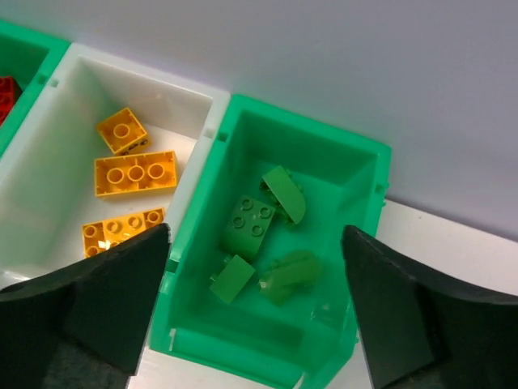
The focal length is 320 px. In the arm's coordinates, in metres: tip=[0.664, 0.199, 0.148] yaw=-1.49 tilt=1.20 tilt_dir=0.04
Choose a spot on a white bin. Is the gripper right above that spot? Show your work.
White bin: pixel (47, 198)
Where the gripper would land: (248, 259)
Error right in the image: about -0.149 m
Error up in the image: about 0.039 m
Image right, in the arm's axes = (cos(yaw), sin(yaw)) = (cos(-1.49), sin(-1.49)) = (0.081, -0.997)
Image up, in the arm's axes = (-sin(yaw), cos(yaw)) = (0.997, 0.081)
Move = error right * image right + error up * image up = -0.149 * (0.081, -0.997) + 0.039 * (0.997, 0.081) = (0.027, 0.152) m
Target = tip + move = (0.664, 0.199) + (0.027, 0.152) = (0.691, 0.351) m
Distance to move = sqrt(0.027^2 + 0.152^2) = 0.154 m
Lined up (within 0.02 m)? 0.154 >= 0.02, so no
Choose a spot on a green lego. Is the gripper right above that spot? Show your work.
Green lego: pixel (252, 215)
Where the gripper would land: (248, 259)
Error right in the image: about 0.003 m
Error up in the image: about 0.035 m
Image right, in the arm's axes = (cos(yaw), sin(yaw)) = (cos(-1.49), sin(-1.49)) = (0.081, -0.997)
Image up, in the arm's axes = (-sin(yaw), cos(yaw)) = (0.997, 0.081)
Move = error right * image right + error up * image up = 0.003 * (0.081, -0.997) + 0.035 * (0.997, 0.081) = (0.035, 0.000) m
Target = tip + move = (0.664, 0.199) + (0.035, 0.000) = (0.699, 0.199) m
Distance to move = sqrt(0.035^2 + 0.000^2) = 0.035 m
Lined up (within 0.02 m)? 0.035 >= 0.02, so no
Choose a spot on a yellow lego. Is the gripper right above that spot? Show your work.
Yellow lego: pixel (123, 133)
Where the gripper would land: (248, 259)
Error right in the image: about -0.109 m
Error up in the image: about 0.105 m
Image right, in the arm's axes = (cos(yaw), sin(yaw)) = (cos(-1.49), sin(-1.49)) = (0.081, -0.997)
Image up, in the arm's axes = (-sin(yaw), cos(yaw)) = (0.997, 0.081)
Move = error right * image right + error up * image up = -0.109 * (0.081, -0.997) + 0.105 * (0.997, 0.081) = (0.096, 0.117) m
Target = tip + move = (0.664, 0.199) + (0.096, 0.117) = (0.760, 0.316) m
Distance to move = sqrt(0.096^2 + 0.117^2) = 0.151 m
Lined up (within 0.02 m)? 0.151 >= 0.02, so no
